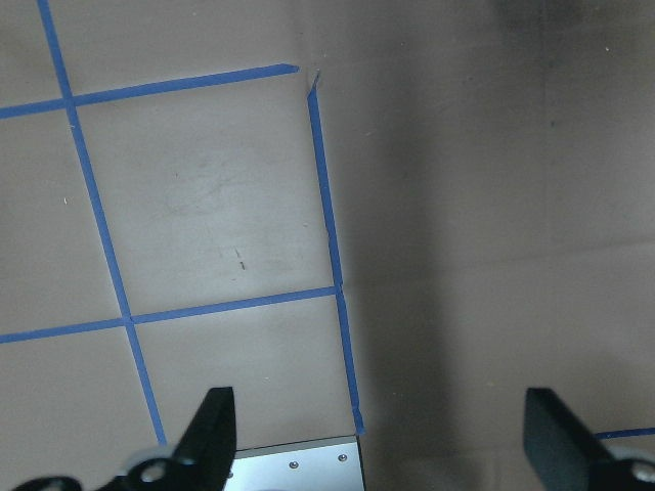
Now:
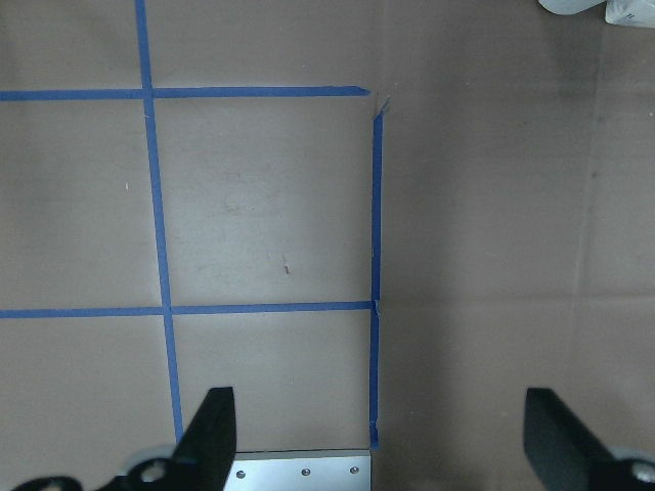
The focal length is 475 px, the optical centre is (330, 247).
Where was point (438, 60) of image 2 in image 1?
[366, 24]
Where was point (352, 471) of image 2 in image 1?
[340, 458]
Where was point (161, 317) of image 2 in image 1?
[123, 328]
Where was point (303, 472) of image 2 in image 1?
[291, 465]
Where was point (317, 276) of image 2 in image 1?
[275, 268]
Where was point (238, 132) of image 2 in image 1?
[169, 129]
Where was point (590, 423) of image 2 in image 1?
[583, 384]
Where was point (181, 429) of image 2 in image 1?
[166, 433]
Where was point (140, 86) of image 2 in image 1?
[60, 96]
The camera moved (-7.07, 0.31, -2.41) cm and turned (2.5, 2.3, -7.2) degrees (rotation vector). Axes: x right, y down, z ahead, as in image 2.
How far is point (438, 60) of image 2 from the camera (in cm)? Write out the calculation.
Match in image 1: (366, 24)
Lens distortion: small
With the camera's turn undone = (366, 24) rotated by (-2.5, -2.3, 7.2) degrees = (372, 54)
Shift in x = 372 - 438 = -66 px
Pixels from centre = 372 - 330 = 42 px
Depth = (focal length * move right - pixels from centre * move ahead) / shift = (475 * (-7.07) - 42 * (-2.41)) / (-66) = (-3358.25 - (-101.22)) / (-66) = -3257.03 / (-66) = 49.3 cm
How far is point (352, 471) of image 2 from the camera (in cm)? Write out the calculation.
Match in image 1: (340, 458)
Lens distortion: small
With the camera's turn undone = (340, 458) rotated by (-2.5, -2.3, 7.2) degrees = (293, 482)
Shift in x = 293 - 352 = -59 px
Pixels from centre = 293 - 330 = -37 px
Depth = (focal length * move right - pixels from centre * move ahead) / shift = (475 * (-7.07) - (-37) * (-2.41)) / (-59) = (-3358.25 - 89.17) / (-59) = -3447.42 / (-59) = 58.4 cm
